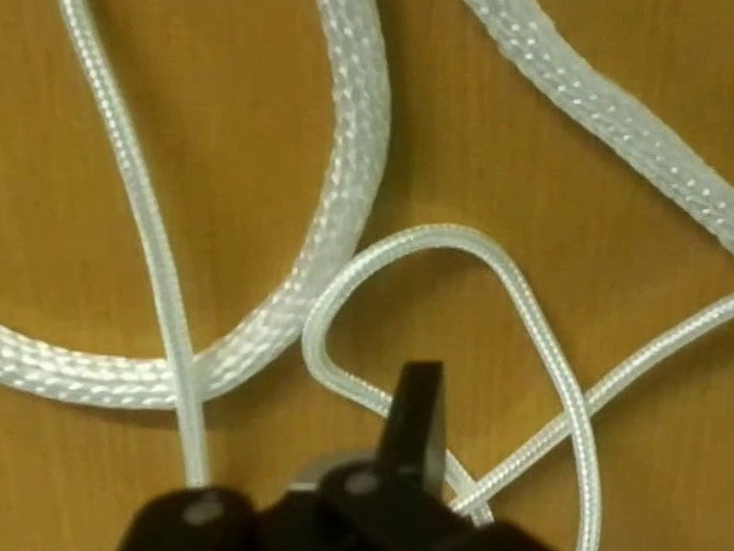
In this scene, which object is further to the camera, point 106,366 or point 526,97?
point 106,366

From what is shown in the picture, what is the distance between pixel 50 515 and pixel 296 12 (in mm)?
170

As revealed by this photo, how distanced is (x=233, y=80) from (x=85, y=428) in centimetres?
11.4

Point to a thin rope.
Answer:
(658,351)

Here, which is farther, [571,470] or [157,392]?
[571,470]

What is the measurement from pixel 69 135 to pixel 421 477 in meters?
0.154

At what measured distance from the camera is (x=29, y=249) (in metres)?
0.254

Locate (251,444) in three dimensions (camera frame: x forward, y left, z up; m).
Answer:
(0.275, 0.033, -0.051)

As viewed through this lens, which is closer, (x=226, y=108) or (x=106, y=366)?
(x=226, y=108)

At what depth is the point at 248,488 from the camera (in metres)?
0.282

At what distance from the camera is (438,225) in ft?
0.794

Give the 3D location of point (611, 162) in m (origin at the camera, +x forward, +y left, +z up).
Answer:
(0.233, -0.066, 0.031)

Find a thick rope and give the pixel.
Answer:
[634,131]

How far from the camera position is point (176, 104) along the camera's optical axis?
235 mm

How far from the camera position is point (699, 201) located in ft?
0.752

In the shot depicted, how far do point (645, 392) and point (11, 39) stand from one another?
195 millimetres

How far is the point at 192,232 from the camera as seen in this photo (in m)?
0.249

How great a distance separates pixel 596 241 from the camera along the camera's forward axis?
242mm

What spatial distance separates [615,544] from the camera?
0.286 meters
